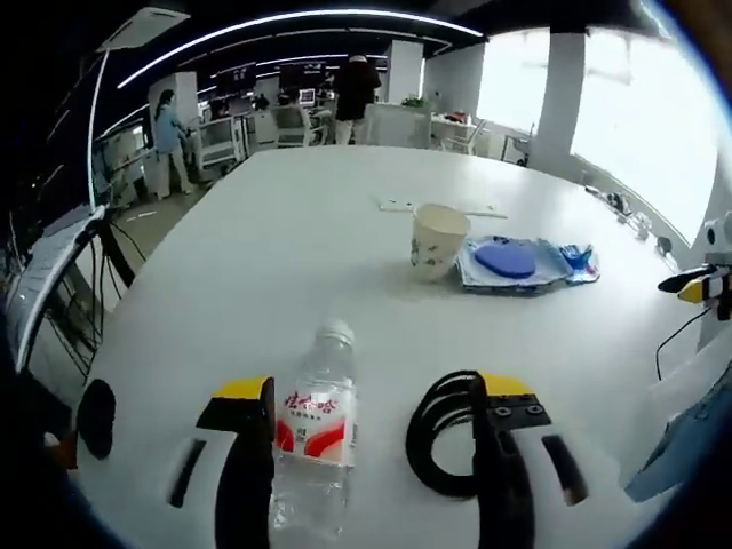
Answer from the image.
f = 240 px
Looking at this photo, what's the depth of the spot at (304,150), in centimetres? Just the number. 82.2
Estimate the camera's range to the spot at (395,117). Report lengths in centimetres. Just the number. 135.0
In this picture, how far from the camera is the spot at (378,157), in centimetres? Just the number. 75.0
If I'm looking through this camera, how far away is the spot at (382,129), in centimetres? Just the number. 139.6
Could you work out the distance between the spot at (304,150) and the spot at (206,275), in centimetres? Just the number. 71.6
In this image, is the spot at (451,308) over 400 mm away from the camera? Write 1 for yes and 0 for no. 0
